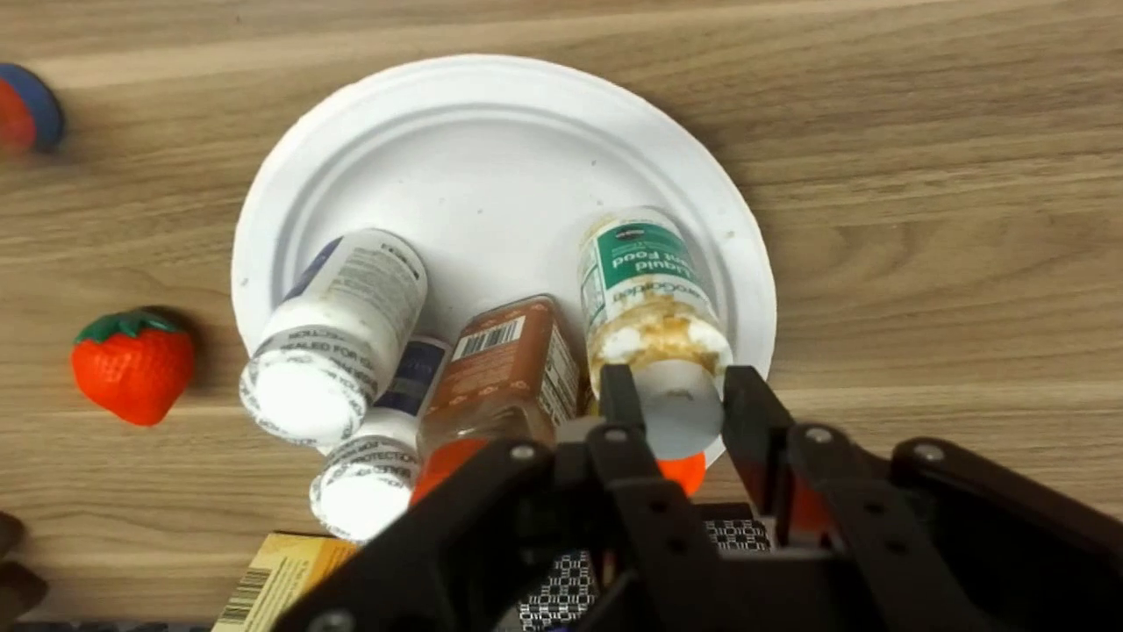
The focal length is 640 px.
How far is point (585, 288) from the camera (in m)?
0.214
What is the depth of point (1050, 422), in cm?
28.4
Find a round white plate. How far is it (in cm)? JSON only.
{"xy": [469, 152], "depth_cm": 24.2}
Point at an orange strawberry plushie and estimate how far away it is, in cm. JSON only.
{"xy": [134, 354], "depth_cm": 26.5}
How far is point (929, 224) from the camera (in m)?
0.244
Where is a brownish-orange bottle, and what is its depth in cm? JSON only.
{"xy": [504, 396], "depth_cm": 21.2}
